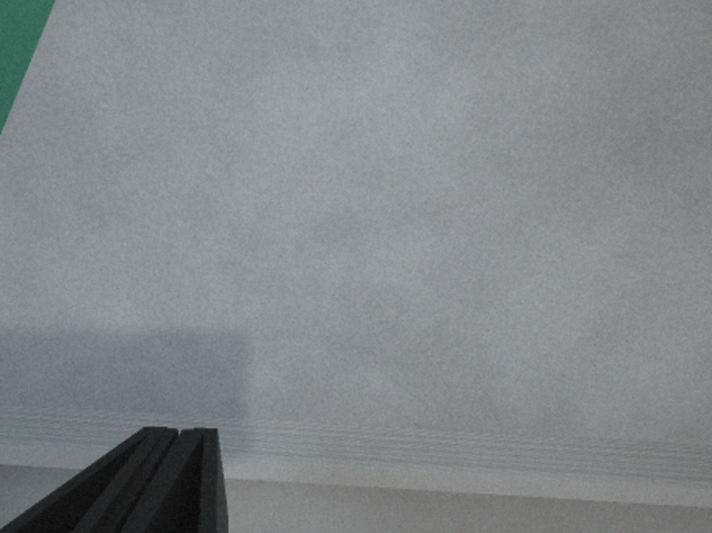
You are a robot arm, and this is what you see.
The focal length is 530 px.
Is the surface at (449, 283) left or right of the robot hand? right
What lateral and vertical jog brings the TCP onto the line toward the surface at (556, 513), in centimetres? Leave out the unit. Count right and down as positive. (7.1, 4.1)
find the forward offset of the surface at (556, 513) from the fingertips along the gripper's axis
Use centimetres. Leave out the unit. 3.6
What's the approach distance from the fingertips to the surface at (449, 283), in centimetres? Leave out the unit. 4.0
